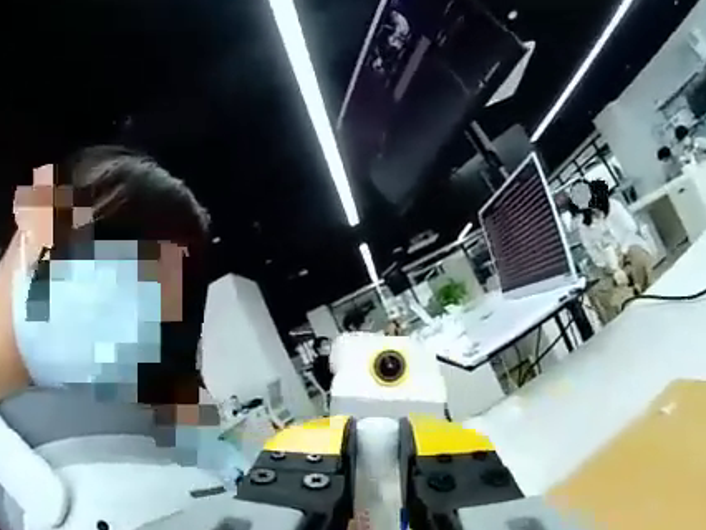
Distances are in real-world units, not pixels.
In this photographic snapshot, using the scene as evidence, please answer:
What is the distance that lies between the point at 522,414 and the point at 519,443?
8.7 centimetres

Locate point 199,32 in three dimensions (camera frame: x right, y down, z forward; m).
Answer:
(-1.009, -1.505, 1.737)

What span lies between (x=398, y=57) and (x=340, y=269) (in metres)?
4.49

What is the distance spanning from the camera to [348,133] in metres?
1.03

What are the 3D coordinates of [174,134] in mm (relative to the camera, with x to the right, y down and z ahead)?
(-1455, -1058, 2444)

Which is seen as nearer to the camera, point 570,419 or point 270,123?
point 570,419

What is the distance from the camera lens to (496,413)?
1.703 ft

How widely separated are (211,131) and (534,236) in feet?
8.89

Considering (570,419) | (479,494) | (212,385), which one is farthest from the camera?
(212,385)

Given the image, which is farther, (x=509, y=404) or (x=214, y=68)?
(x=214, y=68)

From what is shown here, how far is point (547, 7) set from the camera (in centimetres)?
235.5

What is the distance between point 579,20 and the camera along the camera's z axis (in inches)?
99.69

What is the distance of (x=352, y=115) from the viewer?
974 mm

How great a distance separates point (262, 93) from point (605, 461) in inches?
112.77

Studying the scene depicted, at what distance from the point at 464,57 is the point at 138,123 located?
100.61 inches

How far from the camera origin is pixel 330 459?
0.08m

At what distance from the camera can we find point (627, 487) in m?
0.15

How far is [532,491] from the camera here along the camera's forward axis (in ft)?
0.85

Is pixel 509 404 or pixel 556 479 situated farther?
pixel 509 404

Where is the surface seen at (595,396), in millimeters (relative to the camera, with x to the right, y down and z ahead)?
(322, 176, 360)

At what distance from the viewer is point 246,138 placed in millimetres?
2845

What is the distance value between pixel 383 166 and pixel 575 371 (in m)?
0.73

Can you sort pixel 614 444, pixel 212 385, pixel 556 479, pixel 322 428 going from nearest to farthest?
pixel 322 428 < pixel 614 444 < pixel 556 479 < pixel 212 385
